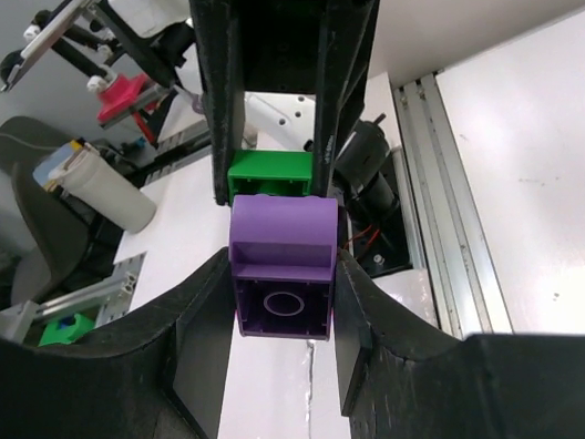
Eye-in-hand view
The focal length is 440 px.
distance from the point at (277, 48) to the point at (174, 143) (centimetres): 88.3
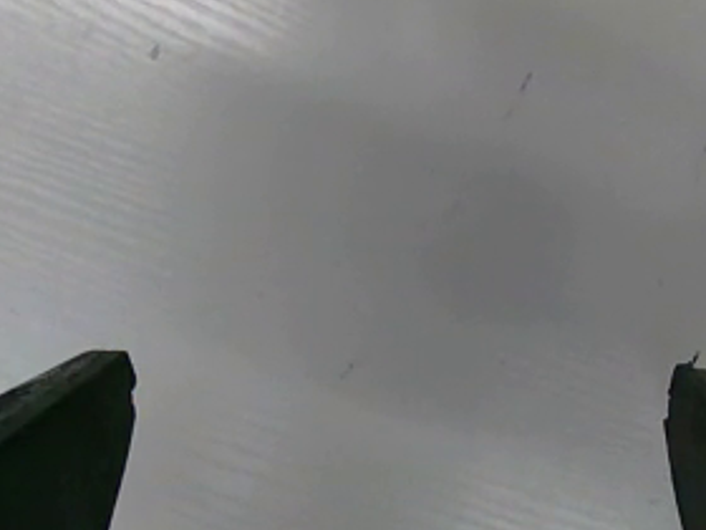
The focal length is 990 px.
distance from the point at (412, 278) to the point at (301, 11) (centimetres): 9.0
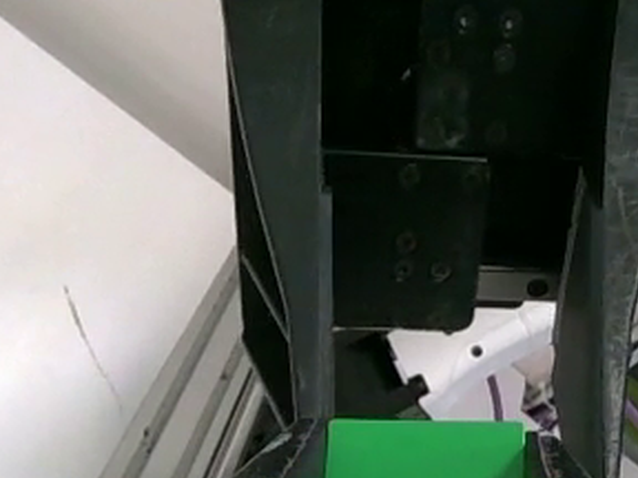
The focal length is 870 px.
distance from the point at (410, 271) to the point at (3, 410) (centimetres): 39.6
